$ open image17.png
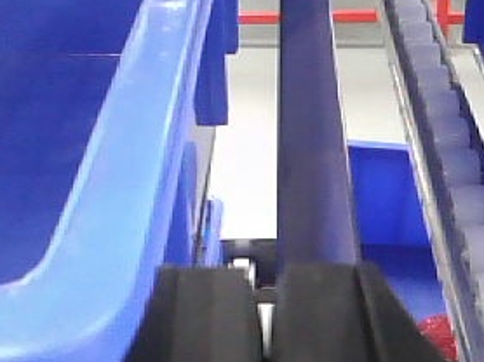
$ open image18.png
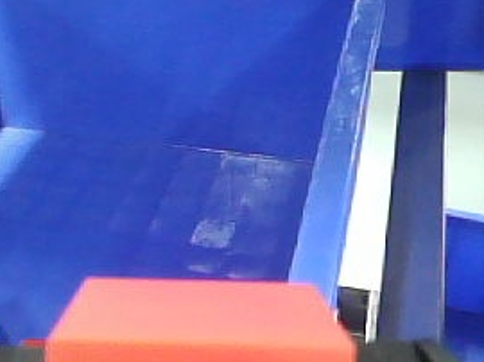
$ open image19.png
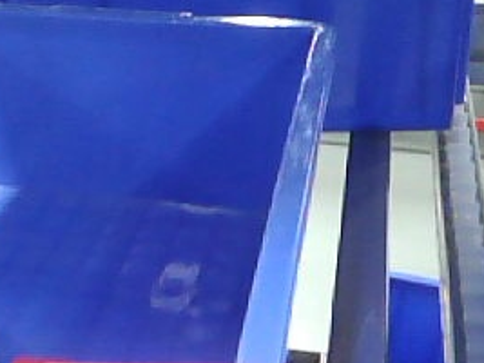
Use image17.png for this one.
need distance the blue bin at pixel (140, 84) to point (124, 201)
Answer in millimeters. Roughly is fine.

Looks like 51 millimetres.

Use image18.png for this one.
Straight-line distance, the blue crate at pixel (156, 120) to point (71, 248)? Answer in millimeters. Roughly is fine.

145 millimetres

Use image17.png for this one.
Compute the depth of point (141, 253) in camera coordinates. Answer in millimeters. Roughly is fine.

It's 152 millimetres away.

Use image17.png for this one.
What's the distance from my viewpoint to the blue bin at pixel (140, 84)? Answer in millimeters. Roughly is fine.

It's 208 millimetres away.

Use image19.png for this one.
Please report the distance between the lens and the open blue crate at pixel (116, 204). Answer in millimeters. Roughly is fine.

Looks like 784 millimetres.

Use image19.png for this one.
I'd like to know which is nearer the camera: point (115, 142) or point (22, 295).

Should be point (22, 295).

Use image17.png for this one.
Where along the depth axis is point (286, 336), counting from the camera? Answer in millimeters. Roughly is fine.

It's about 97 millimetres away.

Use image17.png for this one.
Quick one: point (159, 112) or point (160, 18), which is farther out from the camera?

Point (160, 18), it's more distant.

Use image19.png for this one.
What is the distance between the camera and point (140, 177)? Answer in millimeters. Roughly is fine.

776 millimetres.

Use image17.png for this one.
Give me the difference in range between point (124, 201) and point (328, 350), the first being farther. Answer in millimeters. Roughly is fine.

It's 70 millimetres deeper.

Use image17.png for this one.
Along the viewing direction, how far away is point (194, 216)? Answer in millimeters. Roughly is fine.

315 millimetres.

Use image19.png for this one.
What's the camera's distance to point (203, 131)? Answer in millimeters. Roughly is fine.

That's 749 millimetres.

